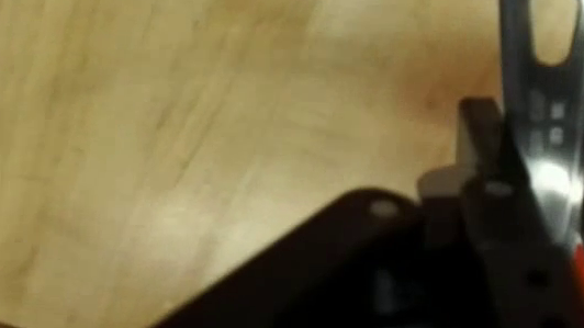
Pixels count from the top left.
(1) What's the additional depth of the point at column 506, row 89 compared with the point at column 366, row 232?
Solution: Roughly 3.7 centimeters.
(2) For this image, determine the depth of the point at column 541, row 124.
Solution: Roughly 14.9 centimeters.
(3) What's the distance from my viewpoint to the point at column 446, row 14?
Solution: Roughly 22.1 centimeters.
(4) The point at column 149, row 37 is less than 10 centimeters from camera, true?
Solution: No.
